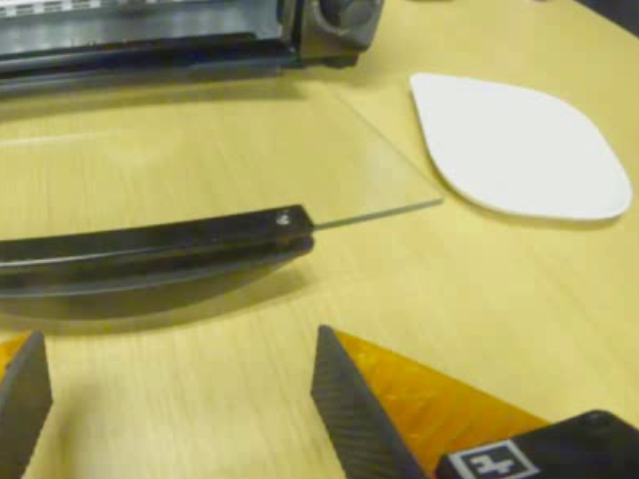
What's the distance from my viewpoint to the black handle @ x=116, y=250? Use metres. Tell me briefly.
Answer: Along the camera's viewing axis, the black handle @ x=116, y=250 is 0.168 m out.
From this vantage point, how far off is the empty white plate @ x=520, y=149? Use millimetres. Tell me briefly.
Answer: Along the camera's viewing axis, the empty white plate @ x=520, y=149 is 313 mm out.
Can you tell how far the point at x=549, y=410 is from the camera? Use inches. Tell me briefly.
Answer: The distance from the camera to the point at x=549, y=410 is 7.9 in.
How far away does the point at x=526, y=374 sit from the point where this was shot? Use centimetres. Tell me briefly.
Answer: The distance from the camera to the point at x=526, y=374 is 21.2 cm.
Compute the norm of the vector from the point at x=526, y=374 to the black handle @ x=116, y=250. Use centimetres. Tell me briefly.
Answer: A string stretched from the point at x=526, y=374 to the black handle @ x=116, y=250 would measure 17.7 cm.
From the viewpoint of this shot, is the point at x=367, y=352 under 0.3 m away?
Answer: Yes
